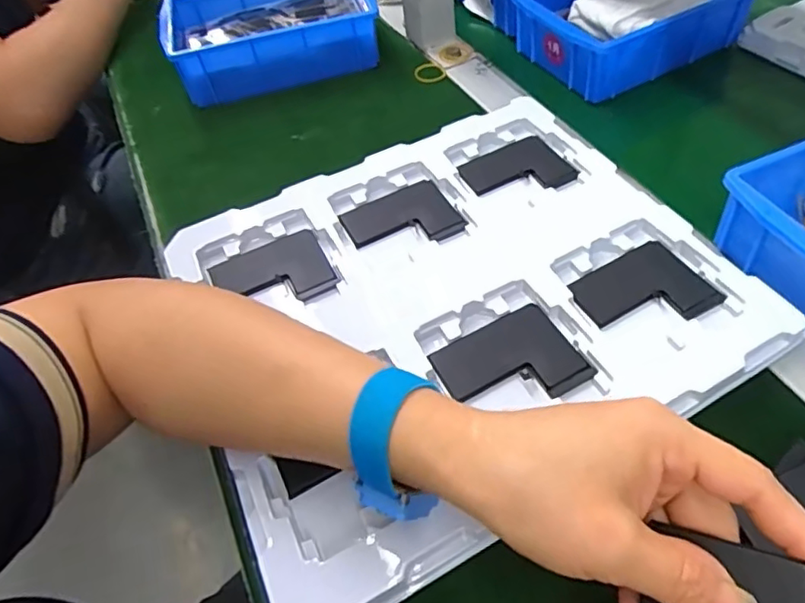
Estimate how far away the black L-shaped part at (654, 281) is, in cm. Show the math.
Edges: (568, 286), (726, 296)
Actual span ≈ 10.0 cm
Span in pixels = √((726 - 568)² + (296 - 286)²) = 158 px
Focal length ≈ 590 px
Depth = focal length × actual span / span in pixels = 590 × 10.0 / 158 = 37.3 cm
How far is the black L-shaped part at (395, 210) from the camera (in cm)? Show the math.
Edges: (352, 241), (450, 203)
Actual span ≈ 7.8 cm
Span in pixels = √((450 - 352)² + (241 - 203)²) = 105 px
Depth = focal length × actual span / span in pixels = 590 × 7.8 / 105 = 43.8 cm
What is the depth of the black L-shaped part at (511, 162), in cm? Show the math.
Edges: (459, 175), (572, 165)
Actual span ≈ 8.9 cm
Span in pixels = √((572 - 459)² + (175 - 165)²) = 113 px
Depth = focal length × actual span / span in pixels = 590 × 8.9 / 113 = 46.5 cm
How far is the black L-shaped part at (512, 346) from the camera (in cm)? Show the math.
Edges: (451, 395), (566, 339)
Actual span ≈ 7.6 cm
Span in pixels = √((566 - 451)² + (395 - 339)²) = 128 px
Depth = focal length × actual span / span in pixels = 590 × 7.6 / 128 = 35.0 cm
